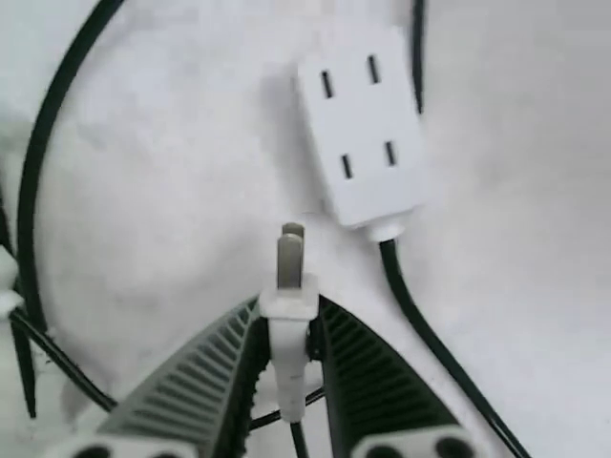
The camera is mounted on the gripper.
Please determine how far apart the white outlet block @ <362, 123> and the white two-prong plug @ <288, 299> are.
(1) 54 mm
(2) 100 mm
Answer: 1
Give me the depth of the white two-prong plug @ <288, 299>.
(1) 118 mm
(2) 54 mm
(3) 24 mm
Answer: 1
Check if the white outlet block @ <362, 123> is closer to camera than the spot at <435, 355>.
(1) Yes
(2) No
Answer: 1
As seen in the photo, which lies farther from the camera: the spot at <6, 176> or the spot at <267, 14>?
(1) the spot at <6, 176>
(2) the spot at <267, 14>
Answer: 1
